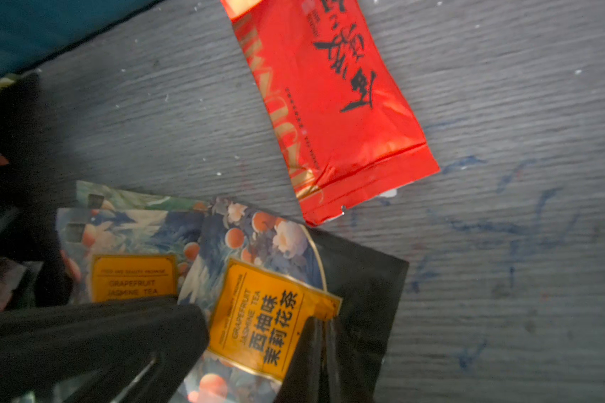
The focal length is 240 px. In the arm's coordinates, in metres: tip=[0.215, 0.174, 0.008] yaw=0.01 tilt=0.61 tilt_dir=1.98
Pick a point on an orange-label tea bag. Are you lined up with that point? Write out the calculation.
Orange-label tea bag: at (258, 309)
Spot straight below the gripper: (331, 327)
Error right in the image ≈ -0.027 m
Error up in the image ≈ 0.007 m
Image right, in the arm's axes = (cos(yaw), sin(yaw)) = (cos(0.01), sin(0.01)) = (1.000, 0.010)
Image up, in the arm's axes = (-sin(yaw), cos(yaw)) = (-0.010, 1.000)
Move = error right · image right + error up · image up = -0.027 · (1.000, 0.010) + 0.007 · (-0.010, 1.000) = (-0.027, 0.007) m
Target = tip + move = (0.215, 0.174) + (-0.027, 0.007) = (0.188, 0.181) m
Distance to move = √((-0.027)² + 0.007²) = 0.028 m
Lined up (within 0.02 m)? 0.028 ≥ 0.02, so no
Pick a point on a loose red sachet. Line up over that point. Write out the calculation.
Loose red sachet: at (332, 95)
Spot straight below the gripper: (331, 327)
Error right in the image ≈ 0.003 m
Error up in the image ≈ 0.083 m
Image right, in the arm's axes = (cos(yaw), sin(yaw)) = (cos(0.01), sin(0.01)) = (1.000, 0.010)
Image up, in the arm's axes = (-sin(yaw), cos(yaw)) = (-0.010, 1.000)
Move = error right · image right + error up · image up = 0.003 · (1.000, 0.010) + 0.083 · (-0.010, 1.000) = (0.002, 0.083) m
Target = tip + move = (0.215, 0.174) + (0.002, 0.083) = (0.217, 0.257) m
Distance to move = √(0.002² + 0.083²) = 0.083 m
Lined up before moving (within 0.02 m)? 0.083 ≥ 0.02, so no
